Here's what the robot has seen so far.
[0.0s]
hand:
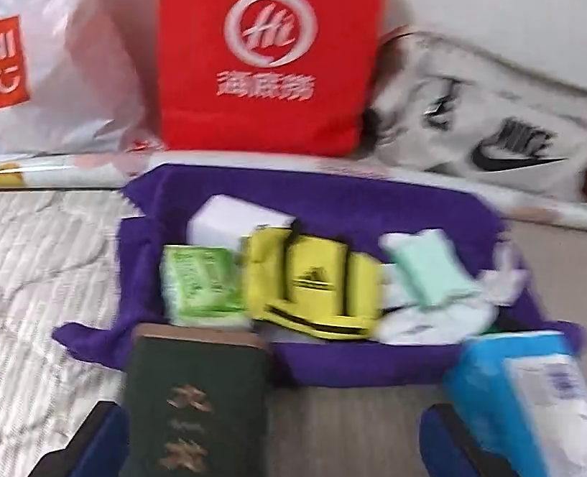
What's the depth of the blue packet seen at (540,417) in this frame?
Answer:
Maybe 9.2 inches.
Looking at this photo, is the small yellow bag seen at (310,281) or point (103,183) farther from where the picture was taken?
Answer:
That would be point (103,183).
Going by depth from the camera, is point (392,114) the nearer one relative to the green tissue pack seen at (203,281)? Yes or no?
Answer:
no
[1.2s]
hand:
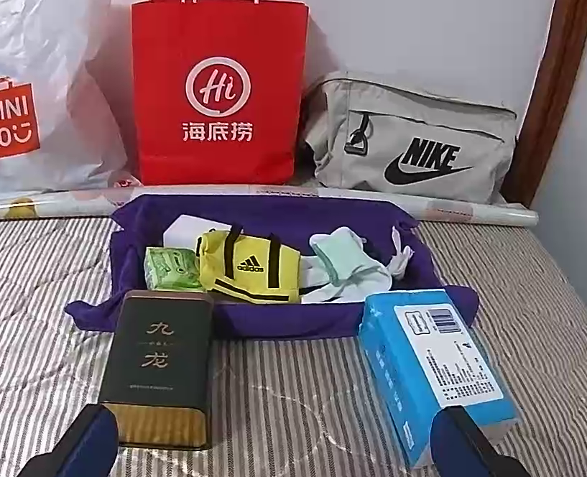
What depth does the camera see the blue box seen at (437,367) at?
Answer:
13.3 inches, roughly.
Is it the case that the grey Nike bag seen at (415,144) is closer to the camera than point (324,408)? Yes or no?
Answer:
no
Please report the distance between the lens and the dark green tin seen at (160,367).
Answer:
I'd say 11.8 inches.
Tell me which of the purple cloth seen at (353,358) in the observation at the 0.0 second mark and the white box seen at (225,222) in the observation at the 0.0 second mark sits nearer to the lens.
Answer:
The purple cloth is closer to the camera.
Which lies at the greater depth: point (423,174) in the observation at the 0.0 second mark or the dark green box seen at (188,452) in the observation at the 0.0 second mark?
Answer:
I'd go with point (423,174) in the observation at the 0.0 second mark.
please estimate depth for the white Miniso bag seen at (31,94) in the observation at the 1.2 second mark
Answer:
18.0 inches from the camera.
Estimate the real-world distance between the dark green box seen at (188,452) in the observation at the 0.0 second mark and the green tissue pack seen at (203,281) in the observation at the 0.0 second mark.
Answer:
Best guess: 5.0 inches.
